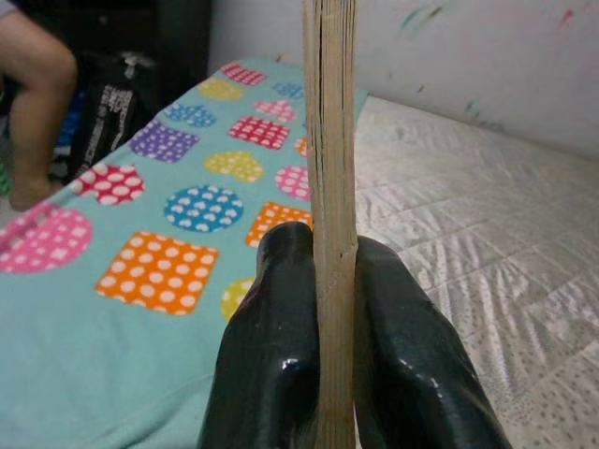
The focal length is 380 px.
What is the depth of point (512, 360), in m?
0.544
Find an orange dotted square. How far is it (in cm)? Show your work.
Pixel: (159, 273)
Opposite edges: (112, 261), (205, 284)
Size in pixels = √((205 - 112)² + (284 - 261)²) = 96 px
Physical size ≈ 13.3 cm
Distance = focal length × physical size / size in pixels = 380 × 13.3 / 96 = 52.6 cm
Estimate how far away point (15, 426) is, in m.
0.351
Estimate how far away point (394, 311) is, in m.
0.064
